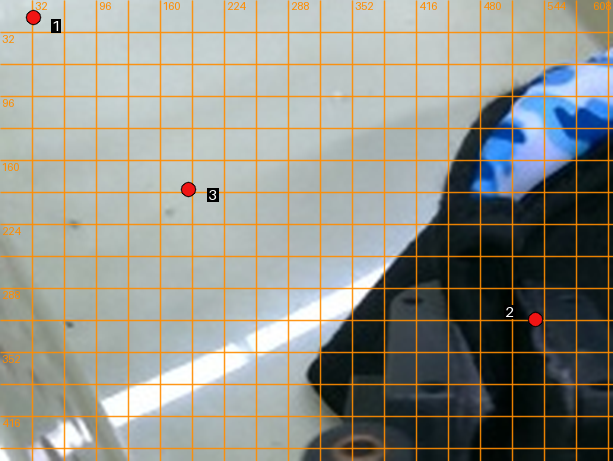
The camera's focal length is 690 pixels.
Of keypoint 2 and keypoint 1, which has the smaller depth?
keypoint 2
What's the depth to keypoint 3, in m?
0.191 metres
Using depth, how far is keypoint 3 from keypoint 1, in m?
0.067 metres
